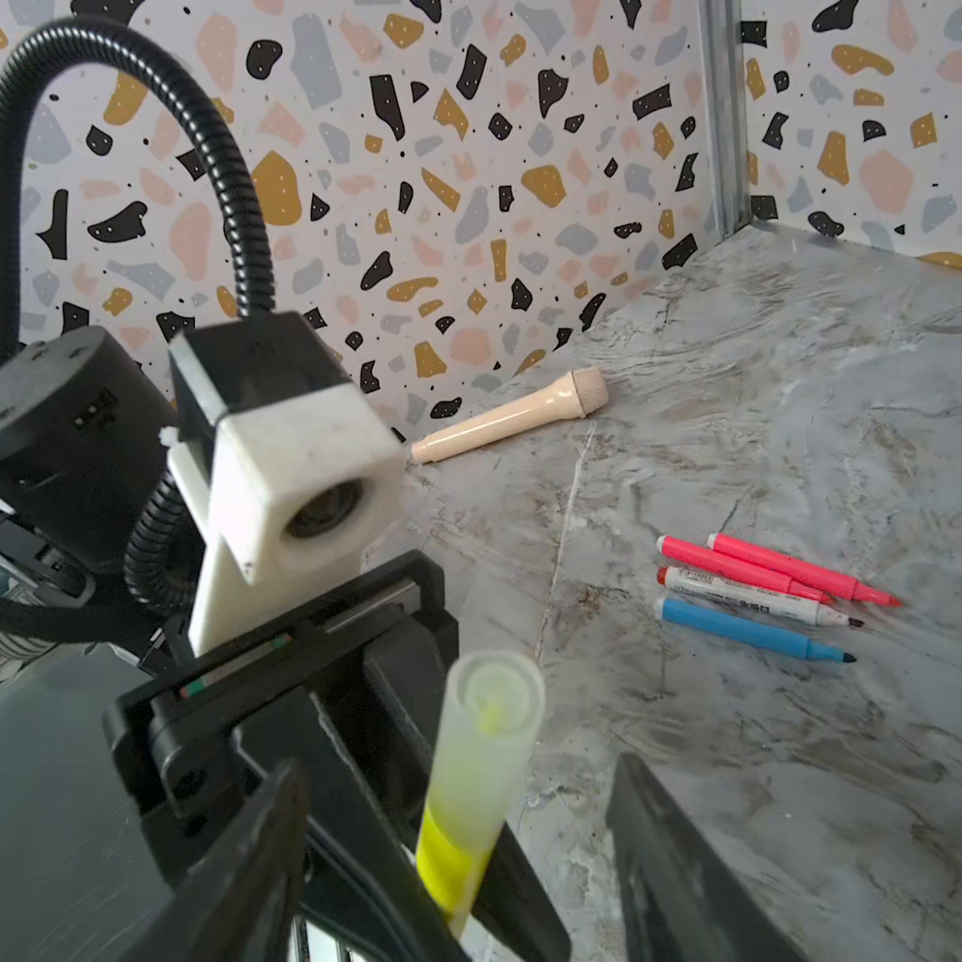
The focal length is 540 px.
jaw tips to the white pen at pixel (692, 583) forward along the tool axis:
269 mm
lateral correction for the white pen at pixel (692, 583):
right
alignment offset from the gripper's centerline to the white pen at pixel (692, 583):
right by 172 mm and down by 159 mm
